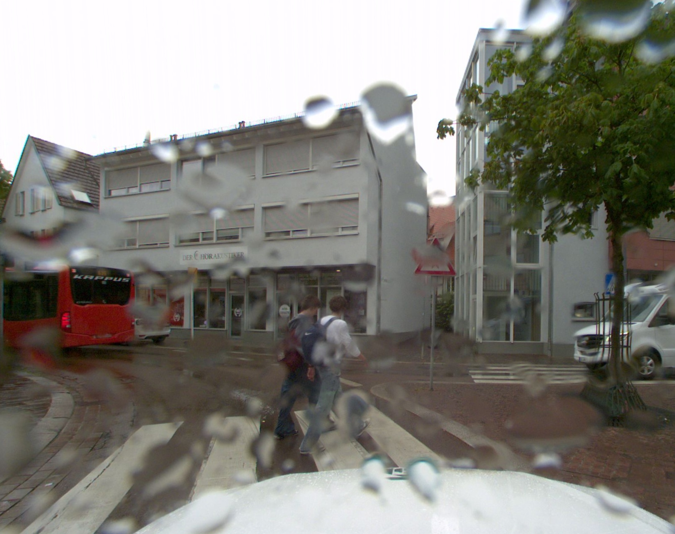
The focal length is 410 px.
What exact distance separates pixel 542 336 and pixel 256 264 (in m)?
12.4

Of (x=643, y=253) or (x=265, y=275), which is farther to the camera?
(x=265, y=275)

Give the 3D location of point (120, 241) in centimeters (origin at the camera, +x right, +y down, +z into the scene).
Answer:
(-1099, -117, 2344)

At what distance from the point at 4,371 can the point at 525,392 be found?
12181mm

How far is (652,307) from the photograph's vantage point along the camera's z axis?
10733 millimetres

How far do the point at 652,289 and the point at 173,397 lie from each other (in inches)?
454

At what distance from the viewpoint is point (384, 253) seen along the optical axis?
17.7 meters

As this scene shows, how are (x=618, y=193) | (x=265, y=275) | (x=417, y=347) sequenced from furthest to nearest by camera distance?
(x=265, y=275) → (x=417, y=347) → (x=618, y=193)

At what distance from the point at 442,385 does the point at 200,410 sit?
41.9 feet

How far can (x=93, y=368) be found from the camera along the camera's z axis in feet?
47.9

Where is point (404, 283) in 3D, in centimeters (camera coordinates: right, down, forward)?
(343, 83, 1997)

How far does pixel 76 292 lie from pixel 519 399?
45.5ft

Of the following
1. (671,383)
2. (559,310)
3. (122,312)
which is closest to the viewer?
(671,383)

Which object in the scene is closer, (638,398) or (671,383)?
(638,398)

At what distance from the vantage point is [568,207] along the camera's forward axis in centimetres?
691

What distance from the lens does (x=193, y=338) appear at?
69.8 ft

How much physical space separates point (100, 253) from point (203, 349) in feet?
34.7

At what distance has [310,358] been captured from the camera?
15.1 feet

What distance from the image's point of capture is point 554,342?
46.2 feet

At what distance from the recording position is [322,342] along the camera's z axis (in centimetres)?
465

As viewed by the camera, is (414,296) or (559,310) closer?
(559,310)

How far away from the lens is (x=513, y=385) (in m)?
7.87

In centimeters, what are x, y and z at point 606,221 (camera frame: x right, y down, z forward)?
(426, -72, 600)
